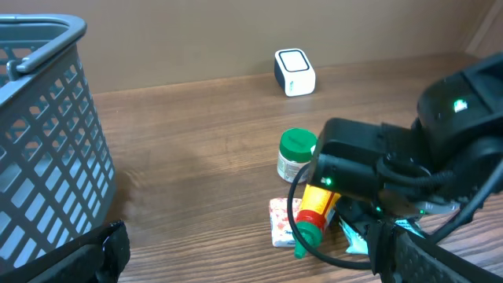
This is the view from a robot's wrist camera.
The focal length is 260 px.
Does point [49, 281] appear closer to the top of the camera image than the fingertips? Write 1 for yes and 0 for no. 0.
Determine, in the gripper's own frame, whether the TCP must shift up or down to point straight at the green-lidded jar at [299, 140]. Shift down.
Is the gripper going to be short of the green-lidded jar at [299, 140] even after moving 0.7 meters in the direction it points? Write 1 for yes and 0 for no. 0
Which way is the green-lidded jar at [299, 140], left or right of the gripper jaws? I'm going with right.
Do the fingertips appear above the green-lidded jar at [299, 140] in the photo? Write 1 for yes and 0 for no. 0.
